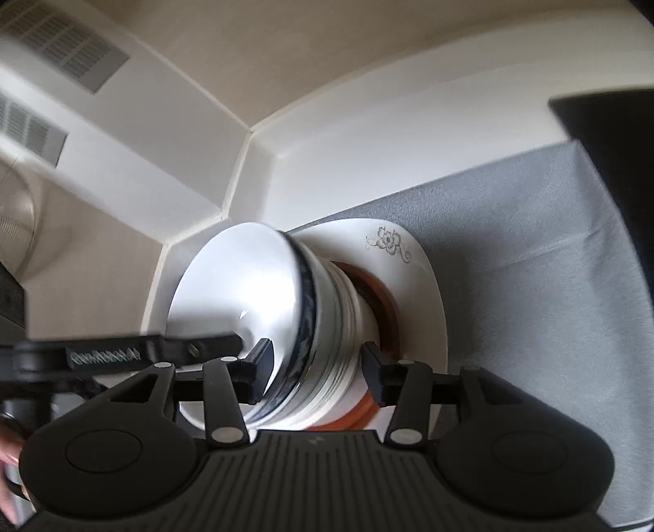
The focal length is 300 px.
Distance (pixel (334, 72), the white flower-patterned plate at (417, 287)) - 28 cm.
foreground pick, pixel (220, 228) vs the grey mat at (544, 287) - The grey mat at (544, 287).
camera-to-white flower-patterned plate at (417, 287) distance - 19 cm.
est. distance the grey mat at (544, 287) to the brown bowl at (380, 303) - 11 cm.
3D dist pixel (144, 43) to pixel (220, 228) - 27 cm.
distance from camera to the brown bowl at (380, 303) - 20 cm.
